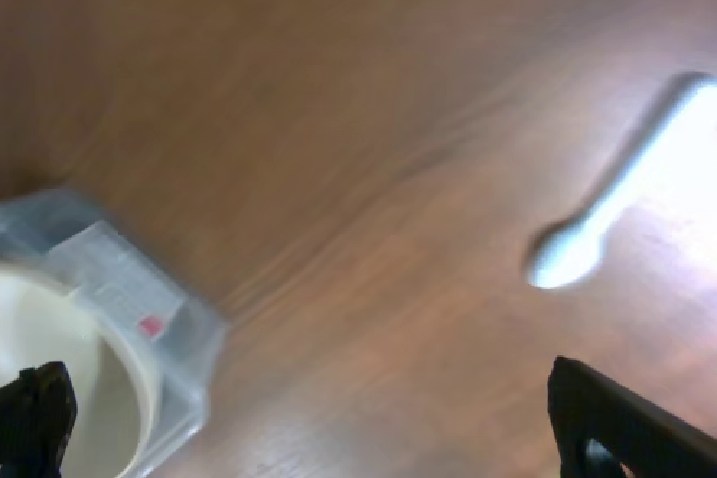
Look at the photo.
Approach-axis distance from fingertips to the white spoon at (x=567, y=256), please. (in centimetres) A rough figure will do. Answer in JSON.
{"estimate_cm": 20}
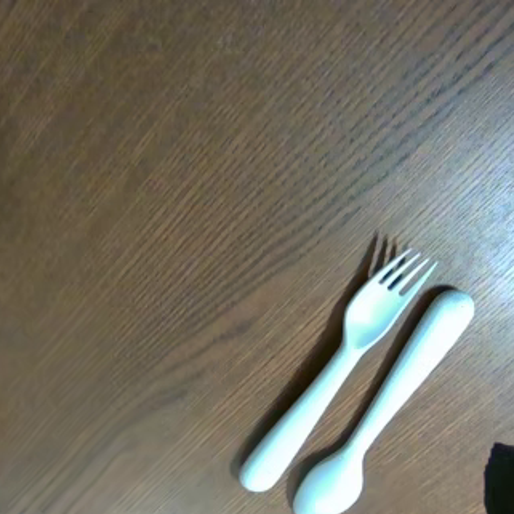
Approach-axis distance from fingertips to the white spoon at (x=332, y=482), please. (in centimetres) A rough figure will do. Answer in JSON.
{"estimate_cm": 15}
